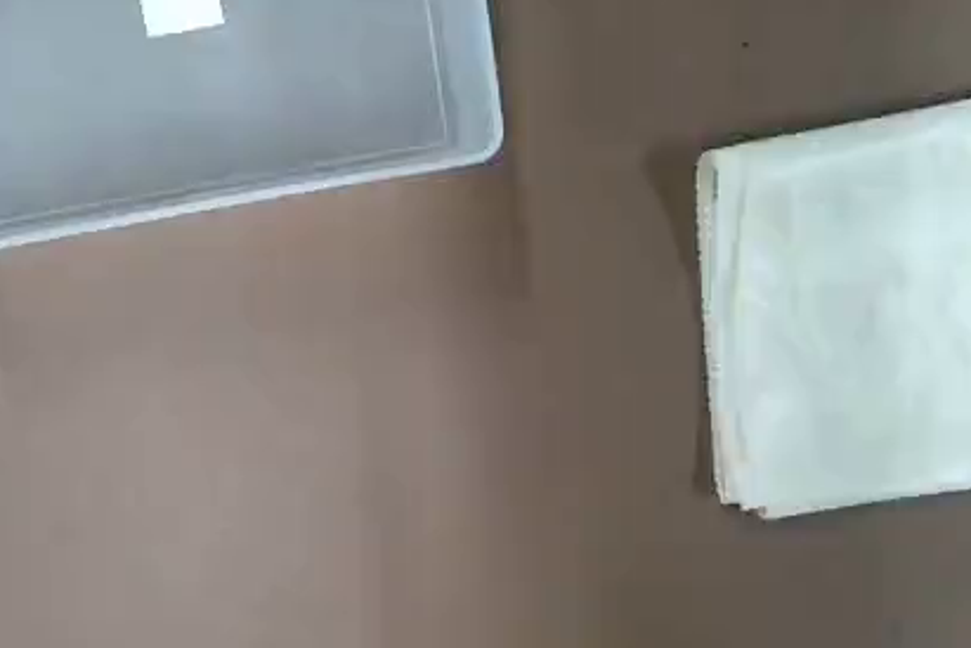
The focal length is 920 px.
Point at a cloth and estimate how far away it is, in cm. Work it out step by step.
Location: (906, 268)
Edge pixels: (887, 118), (943, 490)
Size in the image = √((943 - 887)² + (490 - 118)²) = 376 px
Actual size ≈ 23.9 cm
Distance from the camera = focal length · actual size / size in the image = 920 · 23.9 / 376 = 58.5 cm
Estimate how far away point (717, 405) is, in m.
0.580
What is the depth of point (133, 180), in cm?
54.9
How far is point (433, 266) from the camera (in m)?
0.562
